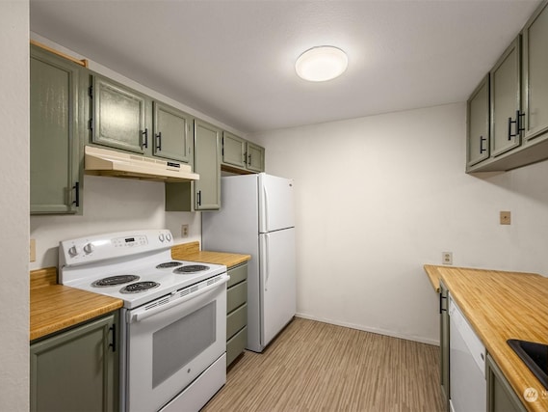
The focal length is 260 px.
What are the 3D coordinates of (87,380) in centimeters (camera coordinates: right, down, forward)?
(-86, 80, 122)

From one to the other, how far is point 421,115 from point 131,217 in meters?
2.85

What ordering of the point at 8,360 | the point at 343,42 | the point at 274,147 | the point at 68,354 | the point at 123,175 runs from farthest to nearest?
the point at 274,147
the point at 123,175
the point at 343,42
the point at 68,354
the point at 8,360

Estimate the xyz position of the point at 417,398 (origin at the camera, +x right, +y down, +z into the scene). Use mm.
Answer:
(1046, 1392, 1799)

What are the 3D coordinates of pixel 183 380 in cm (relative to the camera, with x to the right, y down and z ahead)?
(-56, 109, 162)

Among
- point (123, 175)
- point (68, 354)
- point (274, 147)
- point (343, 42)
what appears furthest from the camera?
point (274, 147)

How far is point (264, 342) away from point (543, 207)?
2.65 metres

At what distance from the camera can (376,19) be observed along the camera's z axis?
1333 mm

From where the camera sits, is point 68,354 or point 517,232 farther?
point 517,232

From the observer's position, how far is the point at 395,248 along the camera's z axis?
2612 millimetres

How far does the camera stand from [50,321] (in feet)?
3.65

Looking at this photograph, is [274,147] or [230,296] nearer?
[230,296]

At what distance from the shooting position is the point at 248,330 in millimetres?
2459

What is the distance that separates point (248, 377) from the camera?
2087mm

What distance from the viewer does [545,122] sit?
44.0 inches

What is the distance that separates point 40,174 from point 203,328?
4.29 feet

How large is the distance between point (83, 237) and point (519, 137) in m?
2.69

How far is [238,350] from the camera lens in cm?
229

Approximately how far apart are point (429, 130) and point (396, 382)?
228 cm

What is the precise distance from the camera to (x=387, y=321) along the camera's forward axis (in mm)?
2656

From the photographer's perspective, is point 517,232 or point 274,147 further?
point 274,147

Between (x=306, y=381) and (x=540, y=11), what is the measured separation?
2694 millimetres

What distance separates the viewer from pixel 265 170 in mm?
3337
